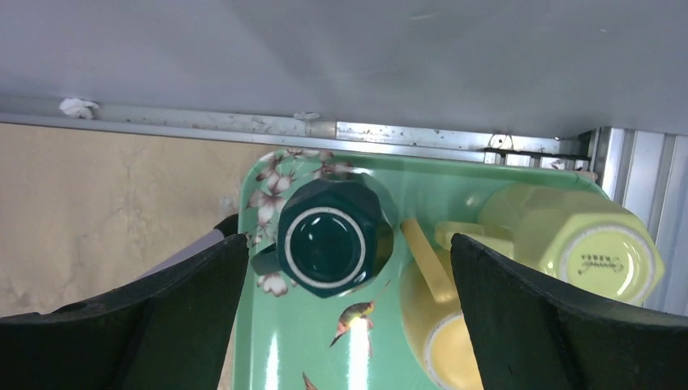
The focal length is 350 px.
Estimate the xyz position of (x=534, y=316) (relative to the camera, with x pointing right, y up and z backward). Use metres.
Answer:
(0.043, -0.027, -0.081)

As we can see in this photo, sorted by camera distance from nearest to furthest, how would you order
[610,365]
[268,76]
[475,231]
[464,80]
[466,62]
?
[610,365] < [466,62] < [464,80] < [268,76] < [475,231]

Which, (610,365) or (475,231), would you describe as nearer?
(610,365)

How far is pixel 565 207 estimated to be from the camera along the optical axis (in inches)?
7.78

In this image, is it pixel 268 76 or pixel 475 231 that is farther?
pixel 475 231

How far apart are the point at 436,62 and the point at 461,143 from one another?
173mm

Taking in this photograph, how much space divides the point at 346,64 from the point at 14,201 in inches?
15.13

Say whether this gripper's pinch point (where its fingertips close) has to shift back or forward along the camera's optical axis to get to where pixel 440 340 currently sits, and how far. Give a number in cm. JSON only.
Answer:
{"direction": "forward", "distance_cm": 5.8}

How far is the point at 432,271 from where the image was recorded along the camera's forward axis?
0.232 m

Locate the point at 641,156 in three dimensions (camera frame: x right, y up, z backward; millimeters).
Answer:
(231, 35, -277)

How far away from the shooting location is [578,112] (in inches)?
9.43

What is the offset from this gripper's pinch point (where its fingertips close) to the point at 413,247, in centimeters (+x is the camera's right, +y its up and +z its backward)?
(4.7, -0.8, -10.5)

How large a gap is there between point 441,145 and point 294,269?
0.667 feet

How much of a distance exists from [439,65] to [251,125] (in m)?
0.221

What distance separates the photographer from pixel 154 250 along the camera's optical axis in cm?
34.1

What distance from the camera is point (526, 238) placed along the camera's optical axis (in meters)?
0.208

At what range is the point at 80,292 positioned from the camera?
1.166 feet

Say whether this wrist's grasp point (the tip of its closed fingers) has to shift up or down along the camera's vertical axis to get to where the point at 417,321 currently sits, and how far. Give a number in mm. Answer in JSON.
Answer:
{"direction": "down", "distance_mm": 54}

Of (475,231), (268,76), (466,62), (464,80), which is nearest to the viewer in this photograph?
(466,62)

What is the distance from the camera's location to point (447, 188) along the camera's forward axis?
29.7 cm

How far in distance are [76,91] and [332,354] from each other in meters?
0.333

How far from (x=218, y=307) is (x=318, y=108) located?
0.215m

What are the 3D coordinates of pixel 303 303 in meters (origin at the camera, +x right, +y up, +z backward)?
(-0.044, -0.095, -0.323)

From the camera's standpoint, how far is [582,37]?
13.5 cm

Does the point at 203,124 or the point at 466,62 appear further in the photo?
the point at 203,124

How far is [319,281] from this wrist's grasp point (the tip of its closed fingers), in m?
0.060

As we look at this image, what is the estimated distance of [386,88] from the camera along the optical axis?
22.4 cm
